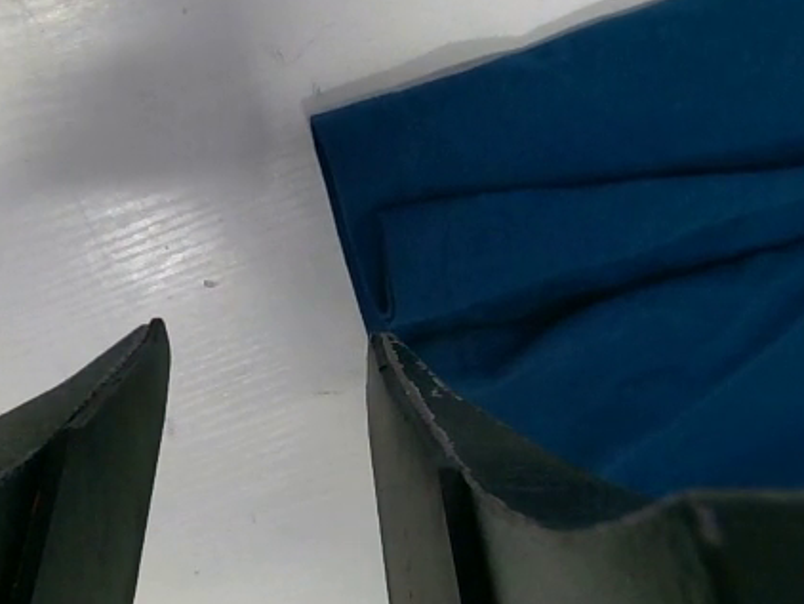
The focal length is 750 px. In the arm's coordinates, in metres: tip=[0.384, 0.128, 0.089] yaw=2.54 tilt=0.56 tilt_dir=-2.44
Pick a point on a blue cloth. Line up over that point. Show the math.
Blue cloth: at (631, 225)
Where the gripper would land: (235, 227)
Error right in the image ~ 0.125 m
Error up in the image ~ -0.002 m
Image right, in the arm's axes = (cos(yaw), sin(yaw)) = (cos(2.54), sin(2.54)) = (-0.824, 0.566)
Image up, in the arm's axes = (-sin(yaw), cos(yaw)) = (-0.566, -0.824)
Move = error right * image right + error up * image up = 0.125 * (-0.824, 0.566) + (-0.002) * (-0.566, -0.824) = (-0.102, 0.072) m
Goal = tip + move = (0.384, 0.128) + (-0.102, 0.072) = (0.282, 0.200) m
Distance to move = sqrt((-0.102)**2 + 0.072**2) = 0.125 m
Lined up before the move (within 0.02 m)? 0.125 >= 0.02, so no
